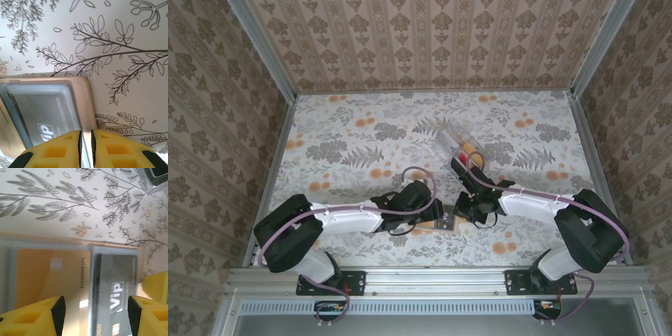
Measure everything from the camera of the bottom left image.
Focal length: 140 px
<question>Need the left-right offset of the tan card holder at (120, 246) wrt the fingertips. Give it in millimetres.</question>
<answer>27 millimetres to the right</answer>
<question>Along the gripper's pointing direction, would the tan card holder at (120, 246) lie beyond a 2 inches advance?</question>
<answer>Yes</answer>
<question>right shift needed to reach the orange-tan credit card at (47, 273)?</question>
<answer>No</answer>
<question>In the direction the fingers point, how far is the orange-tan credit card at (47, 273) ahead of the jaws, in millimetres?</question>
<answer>14 millimetres</answer>
